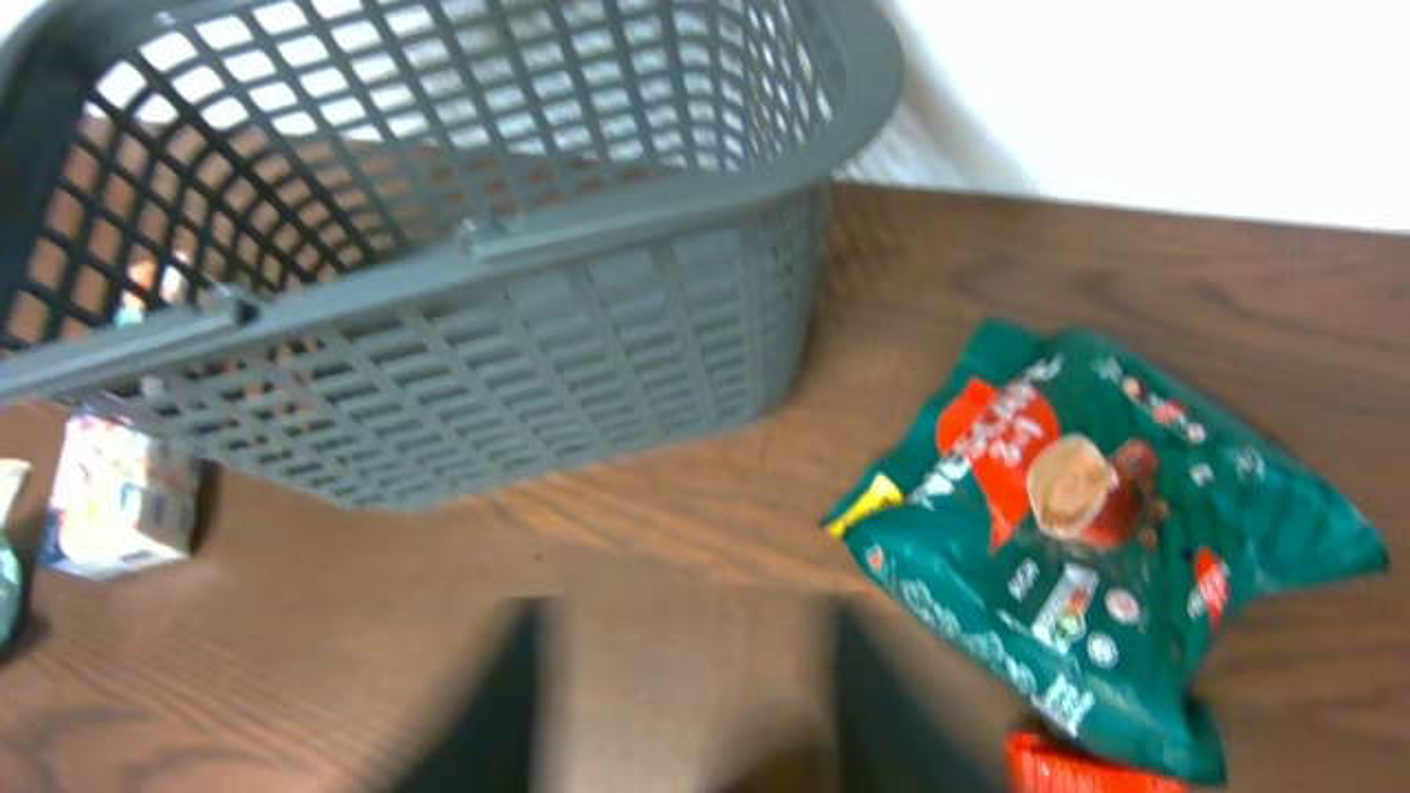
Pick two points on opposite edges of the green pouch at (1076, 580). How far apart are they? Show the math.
Actual size ≈ 19.1 cm
Edges: (1002, 678), (1212, 403)
Apparent size = √((1212 − 1002)² + (678 − 403)²) = 346 px
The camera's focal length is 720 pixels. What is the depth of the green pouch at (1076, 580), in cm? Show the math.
Distance from the camera = focal length × actual size / apparent size = 720 × 19.1 / 346 = 39.7 cm
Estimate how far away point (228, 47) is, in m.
0.446
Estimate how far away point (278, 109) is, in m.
0.485
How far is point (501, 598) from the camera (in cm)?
48.2
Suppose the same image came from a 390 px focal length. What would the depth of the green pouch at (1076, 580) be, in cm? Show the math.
Distance from the camera = focal length × actual size / apparent size = 390 × 19.1 / 346 = 21.5 cm
